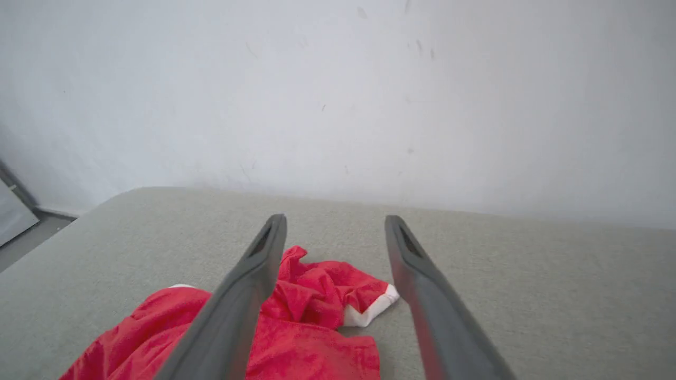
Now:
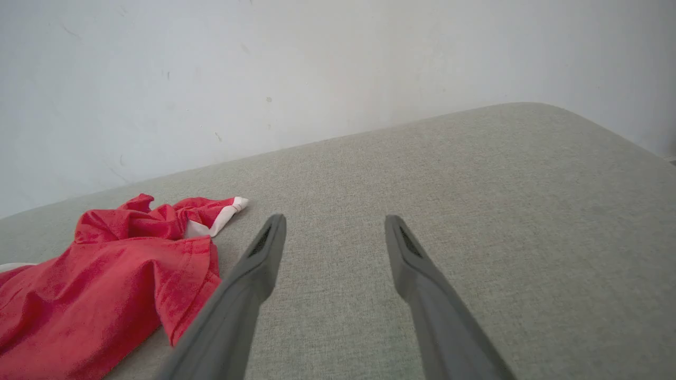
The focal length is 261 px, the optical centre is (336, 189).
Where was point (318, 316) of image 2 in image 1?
out of view
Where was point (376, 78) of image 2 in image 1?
[540, 161]
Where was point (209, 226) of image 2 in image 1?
[361, 312]
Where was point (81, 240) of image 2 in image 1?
[263, 309]
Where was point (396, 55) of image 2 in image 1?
[574, 143]
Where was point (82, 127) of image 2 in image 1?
[232, 130]
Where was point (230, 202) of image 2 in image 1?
[383, 289]
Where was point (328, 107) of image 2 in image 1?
[470, 173]
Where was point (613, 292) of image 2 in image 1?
out of view
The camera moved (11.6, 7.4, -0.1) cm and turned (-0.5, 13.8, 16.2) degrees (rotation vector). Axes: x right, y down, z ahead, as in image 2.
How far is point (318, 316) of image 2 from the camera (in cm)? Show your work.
In image 1: out of view, so can't triangulate
Estimated depth ≈ 16.2 cm
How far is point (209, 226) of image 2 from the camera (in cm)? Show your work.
In image 1: (361, 312)
Lens distortion: small
Corrected for the turn = (361, 312) rotated by (0.5, -13.8, -16.2) degrees = (331, 305)
Parallax in x = 331 - 209 = 122 px
Pixels from centre = 331 - 336 = -5 px
Depth = (focal length * move right - pixels from centre * move ahead) / parallax = (261 * 11.6 - (-5) * (-0.1)) / 122 = (3027.6 - 0.5) / 122 = 3027.1 / 122 = 24.8 cm
